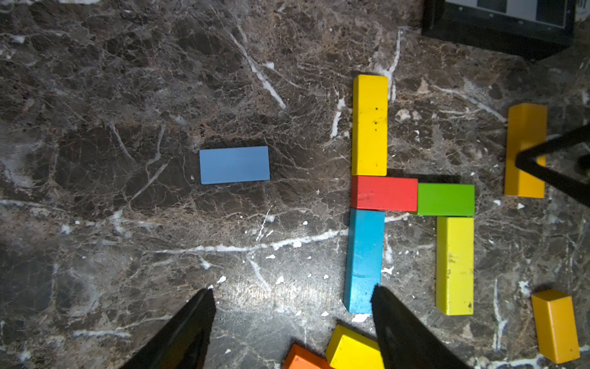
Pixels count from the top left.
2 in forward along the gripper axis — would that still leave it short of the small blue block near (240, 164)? Yes
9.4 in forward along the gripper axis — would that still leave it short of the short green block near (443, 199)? No
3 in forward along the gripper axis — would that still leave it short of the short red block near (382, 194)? Yes
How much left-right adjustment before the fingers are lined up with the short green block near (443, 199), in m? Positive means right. +0.148
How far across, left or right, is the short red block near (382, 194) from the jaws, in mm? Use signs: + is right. +86
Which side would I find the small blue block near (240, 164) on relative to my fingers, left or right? left
